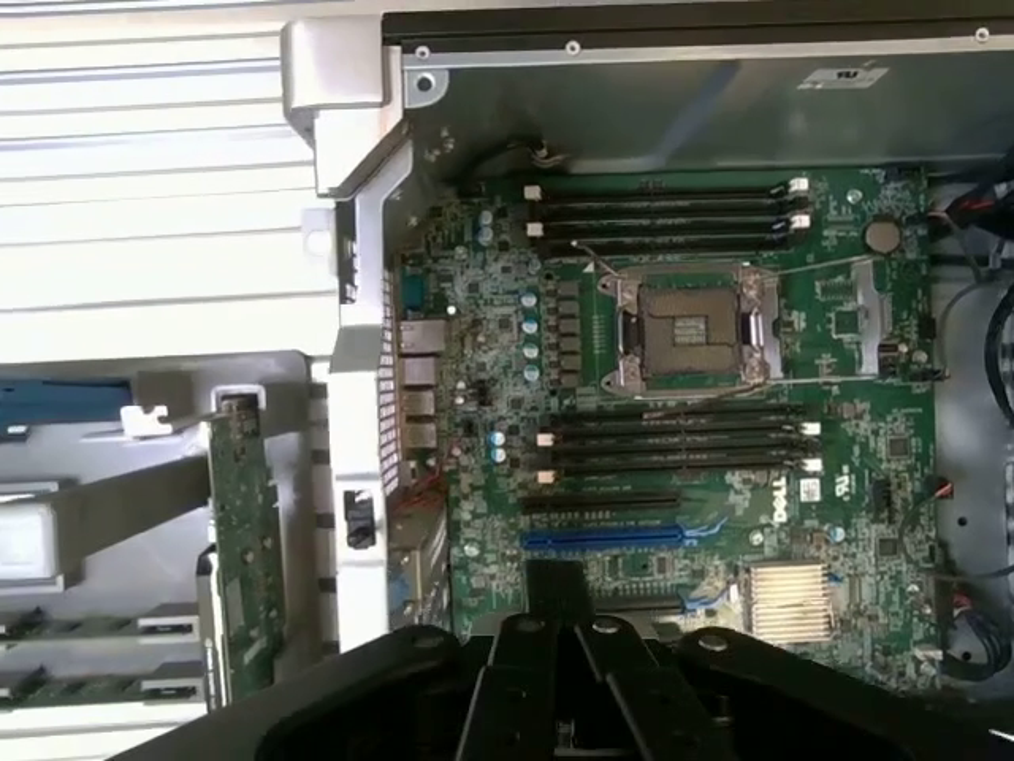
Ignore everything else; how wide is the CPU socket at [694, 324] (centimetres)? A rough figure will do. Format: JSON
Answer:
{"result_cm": 9}
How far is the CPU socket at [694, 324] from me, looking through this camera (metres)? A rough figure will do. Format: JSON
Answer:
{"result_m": 0.36}
